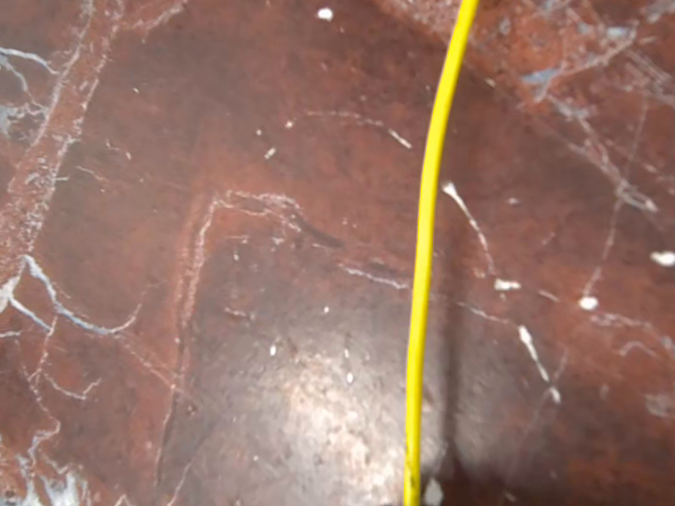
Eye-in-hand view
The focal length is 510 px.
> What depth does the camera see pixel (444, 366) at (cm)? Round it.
Around 10 cm.
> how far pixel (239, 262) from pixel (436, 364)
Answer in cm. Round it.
Around 5 cm.
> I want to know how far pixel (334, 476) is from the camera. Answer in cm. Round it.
Around 11 cm.
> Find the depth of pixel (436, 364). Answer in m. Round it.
Around 0.10 m.
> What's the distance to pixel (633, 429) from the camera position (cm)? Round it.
Around 8 cm.
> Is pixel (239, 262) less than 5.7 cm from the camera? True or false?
False.
